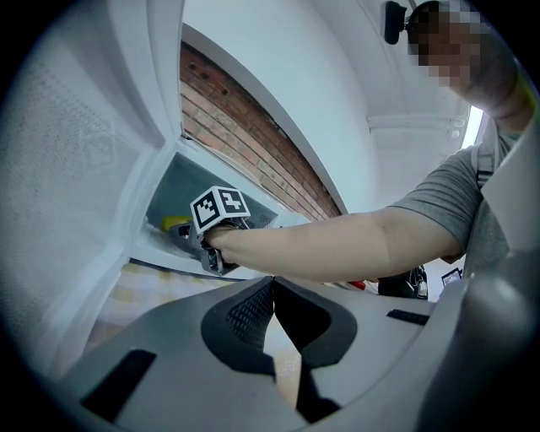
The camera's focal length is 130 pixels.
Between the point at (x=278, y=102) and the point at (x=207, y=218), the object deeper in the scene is the point at (x=278, y=102).
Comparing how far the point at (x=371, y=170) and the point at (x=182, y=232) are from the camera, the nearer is the point at (x=182, y=232).
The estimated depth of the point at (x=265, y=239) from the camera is 0.193 m.
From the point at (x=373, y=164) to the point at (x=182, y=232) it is 2.378 m.
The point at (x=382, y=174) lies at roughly 2.177 m from the camera.
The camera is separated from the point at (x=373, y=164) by 1.583 m.
